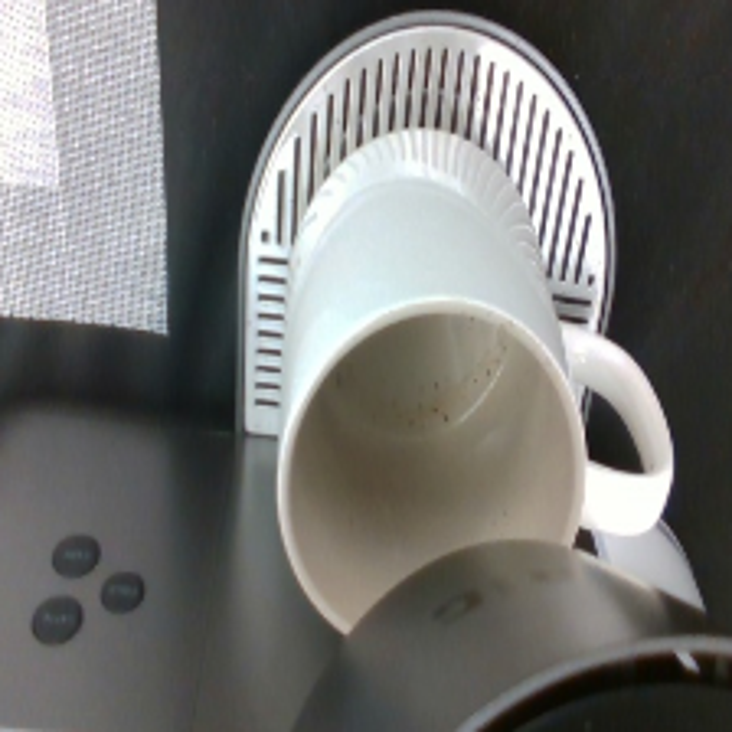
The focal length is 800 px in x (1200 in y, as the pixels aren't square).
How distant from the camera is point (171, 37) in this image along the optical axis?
0.31 m

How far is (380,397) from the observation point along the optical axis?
33.1 cm

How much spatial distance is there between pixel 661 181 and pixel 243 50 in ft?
0.57

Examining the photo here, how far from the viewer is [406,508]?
311mm

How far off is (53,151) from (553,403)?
207 millimetres

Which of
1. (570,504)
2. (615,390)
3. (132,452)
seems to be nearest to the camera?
(570,504)

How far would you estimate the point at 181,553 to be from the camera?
30.0 centimetres

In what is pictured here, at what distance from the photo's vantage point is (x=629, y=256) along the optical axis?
343mm

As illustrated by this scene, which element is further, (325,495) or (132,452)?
(132,452)

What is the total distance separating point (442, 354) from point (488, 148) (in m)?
0.06

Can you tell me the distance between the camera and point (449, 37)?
28.7 centimetres

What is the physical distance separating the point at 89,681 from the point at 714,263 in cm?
26.8

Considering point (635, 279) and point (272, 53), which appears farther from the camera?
point (635, 279)

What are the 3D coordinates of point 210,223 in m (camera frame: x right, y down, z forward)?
(-0.069, -0.039, 0.333)

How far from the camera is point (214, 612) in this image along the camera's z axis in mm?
284

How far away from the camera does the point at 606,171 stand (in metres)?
0.31

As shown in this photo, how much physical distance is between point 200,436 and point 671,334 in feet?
0.68

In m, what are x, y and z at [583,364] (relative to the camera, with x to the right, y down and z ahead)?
(0.078, -0.001, 0.305)

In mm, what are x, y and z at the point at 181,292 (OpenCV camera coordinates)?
(-84, -21, 343)

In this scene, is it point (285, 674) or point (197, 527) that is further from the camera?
point (197, 527)

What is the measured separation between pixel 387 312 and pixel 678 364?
18.9 cm

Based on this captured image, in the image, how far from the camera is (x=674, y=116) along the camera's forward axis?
0.32 meters

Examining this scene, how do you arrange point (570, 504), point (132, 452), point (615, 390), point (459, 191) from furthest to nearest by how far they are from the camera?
point (132, 452), point (615, 390), point (459, 191), point (570, 504)
